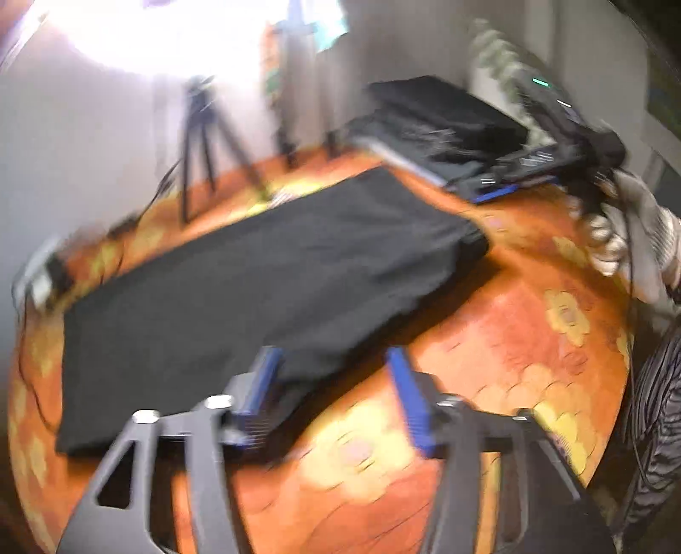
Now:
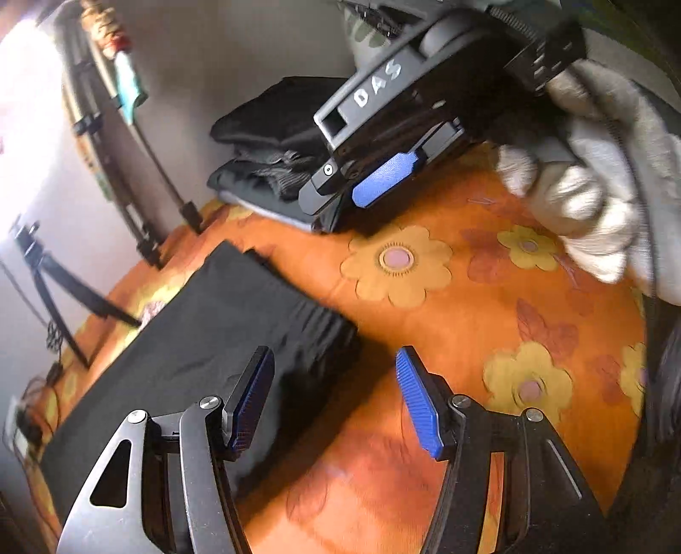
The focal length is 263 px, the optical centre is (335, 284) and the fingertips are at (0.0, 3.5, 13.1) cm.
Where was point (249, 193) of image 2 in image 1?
[396, 145]
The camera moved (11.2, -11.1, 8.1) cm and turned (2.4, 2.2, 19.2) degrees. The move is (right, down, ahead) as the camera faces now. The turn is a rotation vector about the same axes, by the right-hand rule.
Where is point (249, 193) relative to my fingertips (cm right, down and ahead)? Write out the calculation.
In image 1: (396, 145)
Lens distortion: too large to triangulate
Depth ≈ 29.3 cm
Right of the camera ≈ -10.5 cm
Down from the camera ≈ -10.9 cm
From the fingertips = (right, down, depth) − fingertips = (-10.5, -10.9, 29.3) − (0.0, 3.5, 13.1) = (-10.5, -14.4, 16.2) cm
Would closing now pinch that exact spot? no
